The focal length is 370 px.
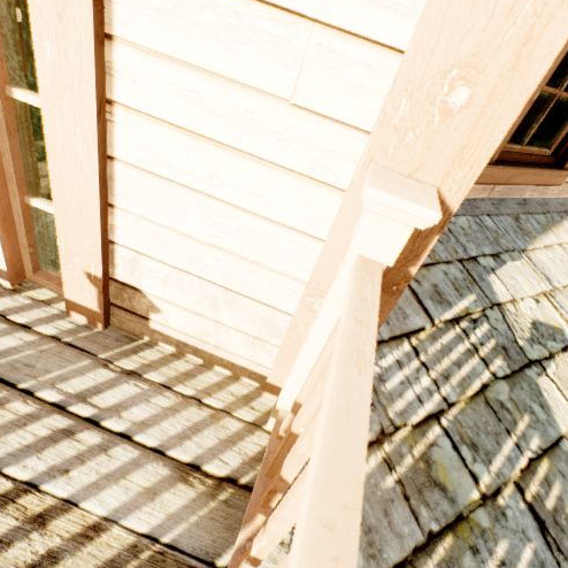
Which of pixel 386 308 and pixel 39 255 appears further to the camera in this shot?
pixel 39 255

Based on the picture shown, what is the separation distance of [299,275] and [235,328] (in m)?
0.38

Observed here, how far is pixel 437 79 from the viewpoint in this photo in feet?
2.55

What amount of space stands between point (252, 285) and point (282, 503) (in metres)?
0.72

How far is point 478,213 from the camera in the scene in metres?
2.54

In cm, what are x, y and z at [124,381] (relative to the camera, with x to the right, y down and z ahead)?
(-62, 38, 143)

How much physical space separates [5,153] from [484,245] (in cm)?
248

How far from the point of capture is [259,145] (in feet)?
3.24

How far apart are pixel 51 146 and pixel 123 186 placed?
0.23 m

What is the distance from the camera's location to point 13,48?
1.15 meters

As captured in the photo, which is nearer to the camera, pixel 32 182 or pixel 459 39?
pixel 459 39

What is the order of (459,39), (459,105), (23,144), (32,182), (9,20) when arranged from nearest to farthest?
(459,39) < (459,105) < (9,20) < (23,144) < (32,182)

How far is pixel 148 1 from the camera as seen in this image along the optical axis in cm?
86

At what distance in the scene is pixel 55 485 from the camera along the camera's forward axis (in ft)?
3.64

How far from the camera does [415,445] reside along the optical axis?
1.31 m

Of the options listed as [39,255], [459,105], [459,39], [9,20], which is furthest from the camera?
[39,255]

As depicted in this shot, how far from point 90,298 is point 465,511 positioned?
1.57 meters

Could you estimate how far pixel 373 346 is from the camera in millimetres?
671

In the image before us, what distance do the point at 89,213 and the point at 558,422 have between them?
2.12 m

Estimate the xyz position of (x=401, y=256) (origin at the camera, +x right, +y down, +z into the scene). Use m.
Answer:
(0.33, -0.08, 1.03)

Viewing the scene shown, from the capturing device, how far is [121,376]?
1436 mm

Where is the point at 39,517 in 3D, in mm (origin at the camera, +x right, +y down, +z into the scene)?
(-698, 668, 1045)

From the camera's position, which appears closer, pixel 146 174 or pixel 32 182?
pixel 146 174
